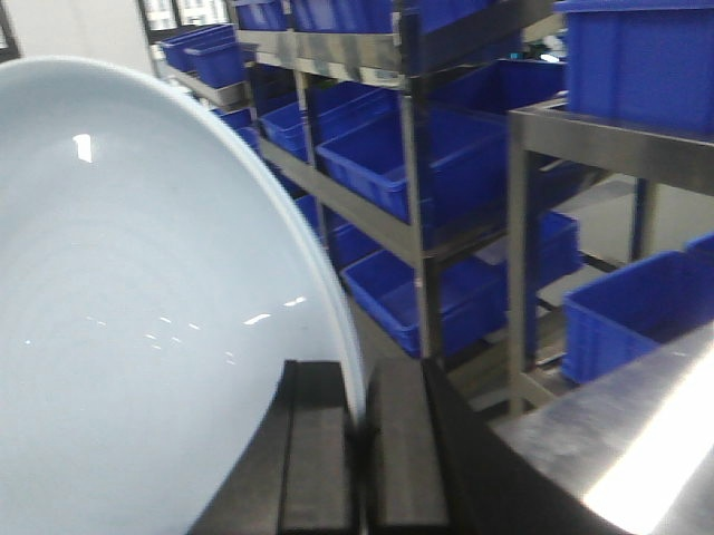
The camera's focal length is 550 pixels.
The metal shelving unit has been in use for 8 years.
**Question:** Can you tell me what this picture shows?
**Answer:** A large, glossy, pale bluish-white round object is held up close to the camera by dark gripper fingers, with blue bins on metal shelves in the background.

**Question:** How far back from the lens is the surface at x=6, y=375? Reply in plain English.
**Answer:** 191 mm from the camera.

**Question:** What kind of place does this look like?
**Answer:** It looks like an indoor storage or work area with metal shelving.

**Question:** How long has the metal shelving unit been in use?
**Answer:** 8 years

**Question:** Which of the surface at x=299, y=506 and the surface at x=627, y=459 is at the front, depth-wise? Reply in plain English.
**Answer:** Looks like the surface at x=299, y=506.

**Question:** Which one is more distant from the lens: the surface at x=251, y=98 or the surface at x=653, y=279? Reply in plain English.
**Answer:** My answer is the surface at x=251, y=98.

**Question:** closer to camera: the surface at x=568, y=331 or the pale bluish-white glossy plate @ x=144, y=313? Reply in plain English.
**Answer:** The pale bluish-white glossy plate @ x=144, y=313 is the nearer one.

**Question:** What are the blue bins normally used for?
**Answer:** They are normally used for storing and carrying items.

